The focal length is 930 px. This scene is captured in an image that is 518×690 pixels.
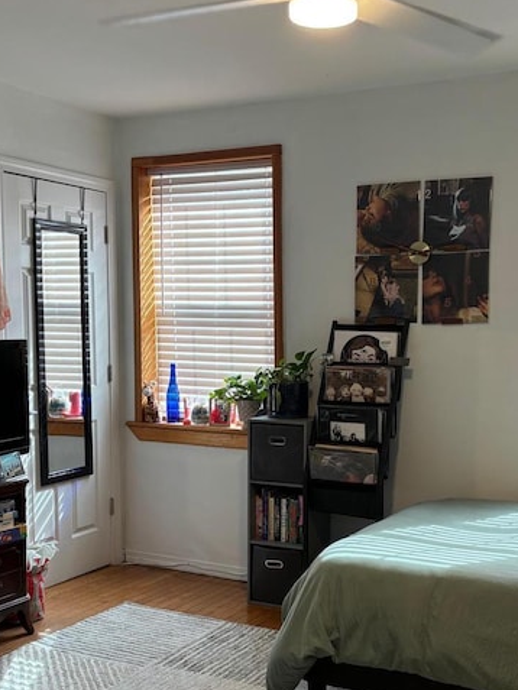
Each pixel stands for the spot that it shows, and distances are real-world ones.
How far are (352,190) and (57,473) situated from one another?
215 cm

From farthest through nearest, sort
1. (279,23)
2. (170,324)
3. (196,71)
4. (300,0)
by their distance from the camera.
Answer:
(170,324) > (196,71) > (279,23) > (300,0)

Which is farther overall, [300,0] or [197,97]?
[197,97]

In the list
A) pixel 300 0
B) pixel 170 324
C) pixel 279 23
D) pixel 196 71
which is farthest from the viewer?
pixel 170 324

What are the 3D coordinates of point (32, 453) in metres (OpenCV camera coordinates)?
(-1.17, 0.56, 4.80)

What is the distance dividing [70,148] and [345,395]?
2.00 m

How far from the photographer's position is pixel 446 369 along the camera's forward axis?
4514mm

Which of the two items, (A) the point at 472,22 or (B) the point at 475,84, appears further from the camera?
(B) the point at 475,84

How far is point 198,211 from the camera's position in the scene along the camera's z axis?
5286mm

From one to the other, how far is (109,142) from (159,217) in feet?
1.63

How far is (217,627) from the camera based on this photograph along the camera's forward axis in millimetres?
4306

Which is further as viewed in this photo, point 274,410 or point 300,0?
point 274,410

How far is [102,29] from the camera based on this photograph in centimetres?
378

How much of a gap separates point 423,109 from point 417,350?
116cm

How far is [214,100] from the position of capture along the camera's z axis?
4973mm

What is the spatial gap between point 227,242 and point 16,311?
1.21m

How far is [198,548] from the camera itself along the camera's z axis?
5.27 meters

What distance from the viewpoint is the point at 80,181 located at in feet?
16.9

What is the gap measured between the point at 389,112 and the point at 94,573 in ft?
9.79

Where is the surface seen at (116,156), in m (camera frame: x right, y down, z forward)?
(-0.81, -1.06, 5.44)

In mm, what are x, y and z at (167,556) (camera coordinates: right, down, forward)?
(-542, 1244, 5385)

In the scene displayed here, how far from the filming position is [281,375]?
470cm

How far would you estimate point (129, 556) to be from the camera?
5.51m
